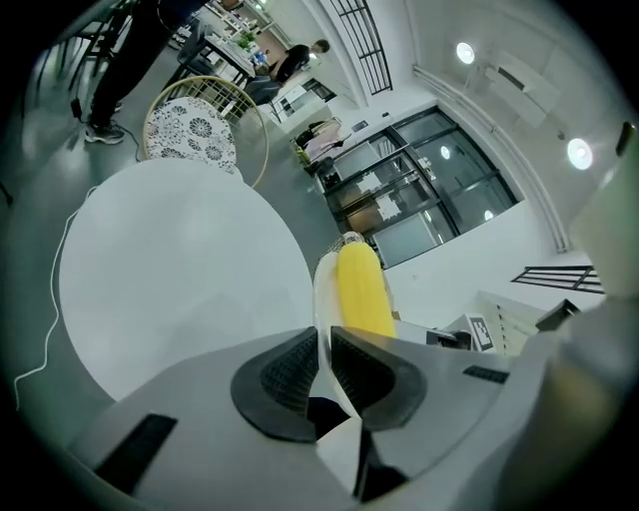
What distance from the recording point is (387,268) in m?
3.123

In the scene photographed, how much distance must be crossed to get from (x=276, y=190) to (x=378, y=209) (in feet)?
8.246

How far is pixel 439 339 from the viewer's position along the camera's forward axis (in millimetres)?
141

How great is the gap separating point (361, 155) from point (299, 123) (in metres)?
2.078

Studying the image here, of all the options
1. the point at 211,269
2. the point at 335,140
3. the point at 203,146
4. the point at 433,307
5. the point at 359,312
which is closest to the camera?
the point at 359,312

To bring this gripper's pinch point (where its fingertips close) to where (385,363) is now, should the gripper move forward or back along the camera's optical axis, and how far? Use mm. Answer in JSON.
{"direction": "back", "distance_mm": 54}

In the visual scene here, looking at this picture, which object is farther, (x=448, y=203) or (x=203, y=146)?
(x=448, y=203)

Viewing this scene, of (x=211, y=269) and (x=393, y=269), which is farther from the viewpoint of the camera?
(x=393, y=269)

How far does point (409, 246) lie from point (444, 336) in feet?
11.623

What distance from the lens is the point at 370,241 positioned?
3.530 meters

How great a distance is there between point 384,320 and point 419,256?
3.315m

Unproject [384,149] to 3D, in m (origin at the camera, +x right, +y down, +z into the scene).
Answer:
(1.721, -2.848, 3.436)

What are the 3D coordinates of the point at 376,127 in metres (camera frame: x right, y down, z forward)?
(1.496, -3.427, 3.227)

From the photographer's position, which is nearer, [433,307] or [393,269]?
[433,307]

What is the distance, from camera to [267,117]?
116.74 inches

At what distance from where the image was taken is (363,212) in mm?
3627

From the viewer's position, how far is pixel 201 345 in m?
0.149

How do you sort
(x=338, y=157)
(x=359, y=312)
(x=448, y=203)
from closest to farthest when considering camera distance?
(x=359, y=312)
(x=448, y=203)
(x=338, y=157)

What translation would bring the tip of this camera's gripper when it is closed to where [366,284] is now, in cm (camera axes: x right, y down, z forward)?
(3.5, -2.4, 2.8)

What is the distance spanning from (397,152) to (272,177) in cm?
332.7

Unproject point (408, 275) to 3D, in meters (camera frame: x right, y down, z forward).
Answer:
(1.780, 0.451, 2.808)

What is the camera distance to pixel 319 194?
367.3 cm

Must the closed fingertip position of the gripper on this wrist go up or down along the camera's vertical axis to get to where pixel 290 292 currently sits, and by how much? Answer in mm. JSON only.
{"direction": "down", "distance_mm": 41}

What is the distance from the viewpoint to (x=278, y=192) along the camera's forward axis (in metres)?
2.126

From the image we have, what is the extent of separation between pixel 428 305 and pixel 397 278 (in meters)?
0.812

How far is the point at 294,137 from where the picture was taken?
362.4cm

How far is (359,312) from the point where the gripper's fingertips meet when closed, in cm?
3.4
